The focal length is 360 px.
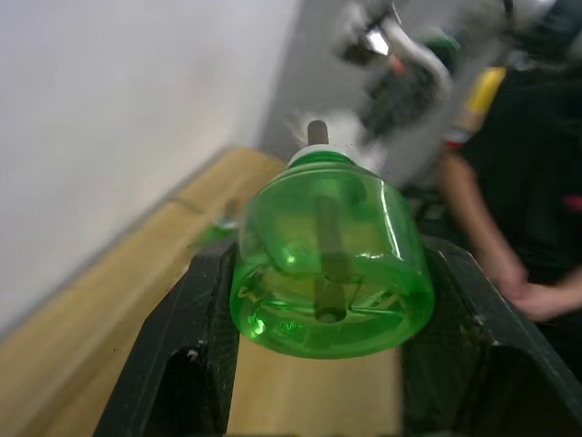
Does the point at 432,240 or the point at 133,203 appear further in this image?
the point at 133,203

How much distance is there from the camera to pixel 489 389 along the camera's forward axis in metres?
0.06

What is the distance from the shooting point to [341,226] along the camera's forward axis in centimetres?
7.1

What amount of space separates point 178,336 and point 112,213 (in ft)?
1.21

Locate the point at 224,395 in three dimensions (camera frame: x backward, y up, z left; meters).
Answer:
(-0.067, -0.032, 0.012)

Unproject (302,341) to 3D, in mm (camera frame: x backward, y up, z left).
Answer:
(-83, -28, -2)

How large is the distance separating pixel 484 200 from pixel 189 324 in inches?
37.63

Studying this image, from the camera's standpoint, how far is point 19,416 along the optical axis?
0.757 feet

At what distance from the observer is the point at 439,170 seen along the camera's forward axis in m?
0.93

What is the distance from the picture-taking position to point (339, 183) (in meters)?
0.08

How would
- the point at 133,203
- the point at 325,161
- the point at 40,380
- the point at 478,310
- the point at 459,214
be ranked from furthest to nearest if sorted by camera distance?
the point at 459,214 → the point at 133,203 → the point at 40,380 → the point at 325,161 → the point at 478,310

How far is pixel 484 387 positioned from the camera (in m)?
0.06

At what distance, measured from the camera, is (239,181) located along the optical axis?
548 millimetres

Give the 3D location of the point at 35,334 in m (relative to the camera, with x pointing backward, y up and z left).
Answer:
(-0.273, -0.087, 0.193)

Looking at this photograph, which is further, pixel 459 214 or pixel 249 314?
pixel 459 214

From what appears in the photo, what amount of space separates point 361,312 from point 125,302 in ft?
0.96

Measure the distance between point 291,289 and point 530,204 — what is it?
94.8 centimetres

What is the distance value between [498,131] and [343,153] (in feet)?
2.92

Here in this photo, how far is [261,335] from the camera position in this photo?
83 millimetres

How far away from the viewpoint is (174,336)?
0.06m

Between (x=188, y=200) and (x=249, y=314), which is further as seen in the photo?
(x=188, y=200)

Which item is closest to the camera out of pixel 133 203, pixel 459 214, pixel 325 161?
pixel 325 161

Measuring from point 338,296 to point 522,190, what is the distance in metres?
0.94
